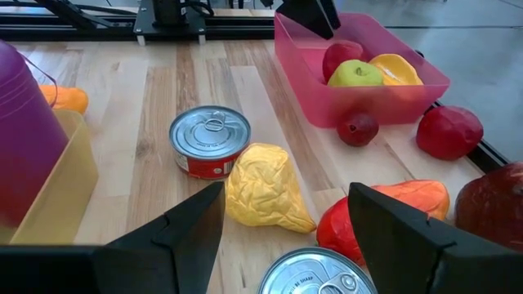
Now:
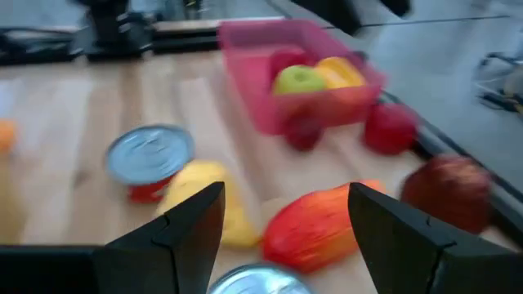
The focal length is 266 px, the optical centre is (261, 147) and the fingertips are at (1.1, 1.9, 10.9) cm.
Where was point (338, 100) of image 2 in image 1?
[396, 97]
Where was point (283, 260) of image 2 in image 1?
[336, 248]
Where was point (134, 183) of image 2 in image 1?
[195, 158]
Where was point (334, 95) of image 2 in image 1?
[392, 93]
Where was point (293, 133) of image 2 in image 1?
[348, 127]
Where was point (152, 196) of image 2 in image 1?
[213, 172]
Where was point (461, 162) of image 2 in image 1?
out of view
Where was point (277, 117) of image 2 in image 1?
[332, 109]
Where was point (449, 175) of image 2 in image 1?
out of view
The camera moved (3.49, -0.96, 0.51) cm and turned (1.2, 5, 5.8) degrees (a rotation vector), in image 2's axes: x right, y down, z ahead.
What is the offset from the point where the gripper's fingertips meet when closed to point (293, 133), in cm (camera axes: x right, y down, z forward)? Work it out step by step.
In image 1: (348, 127)
Lens distortion: small
With the camera's turn undone = (348, 127) rotated by (-1.2, -5, -5.8) degrees = (321, 126)
Disparity in x = 321 - 293 = 28 px
Pixels from centre = 321 - 261 = 60 px
Depth = (focal length × move right - pixels from centre × move ahead) / disparity = (266 × 3.49 - 60 × 0.51) / 28 = (928.34 - 30.6) / 28 = 897.74 / 28 = 32.1 cm
Right of the camera = (x - centre x) × depth / focal length = (293 - 261) × 32.1 / 266 = 3.9 cm
Down from the camera = (y - centre y) × depth / focal length = (133 - 147) × 32.1 / 266 = -1.7 cm
Offset = (right, down, depth) - fingertips = (3.9, -1.7, 32.1) - (1.1, 1.9, 10.9) = (2.8, -3.6, 21.2) cm
Between the fingers? no
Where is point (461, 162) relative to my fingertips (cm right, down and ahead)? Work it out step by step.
In image 1: out of view, so can't triangulate
Depth ≈ 22.6 cm
Right of the camera ≈ 17.2 cm
Down from the camera ≈ 1.2 cm
Offset = (right, down, depth) - fingertips = (17.2, 1.2, 22.6) - (1.1, 1.9, 10.9) = (16.1, -0.7, 11.7) cm
Between the fingers? no
